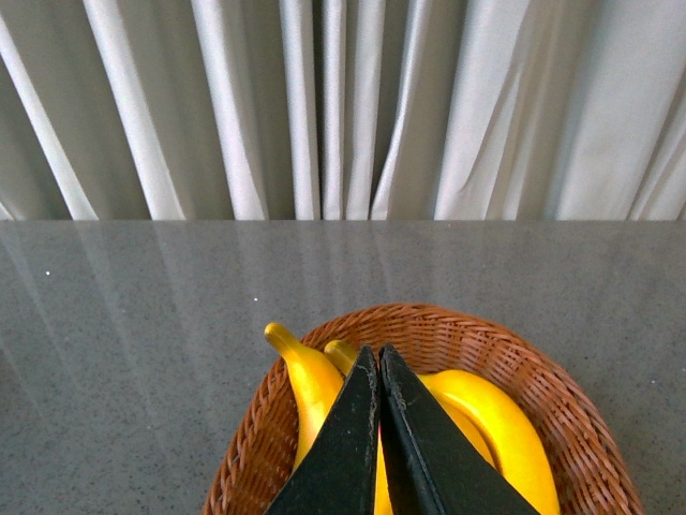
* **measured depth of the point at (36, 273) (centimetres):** 56
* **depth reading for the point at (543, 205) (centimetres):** 66
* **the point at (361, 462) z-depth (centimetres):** 6
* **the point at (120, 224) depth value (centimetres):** 68
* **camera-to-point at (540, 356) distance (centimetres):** 33
